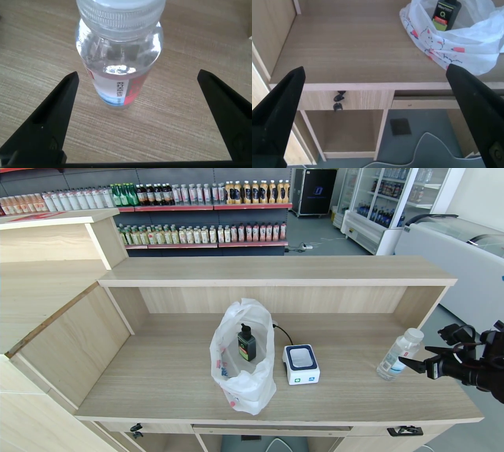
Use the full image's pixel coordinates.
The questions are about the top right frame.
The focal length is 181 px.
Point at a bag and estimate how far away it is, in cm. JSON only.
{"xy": [458, 37], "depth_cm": 40.2}
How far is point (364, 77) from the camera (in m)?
0.46
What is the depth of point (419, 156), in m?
1.04
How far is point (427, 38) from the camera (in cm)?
46.8
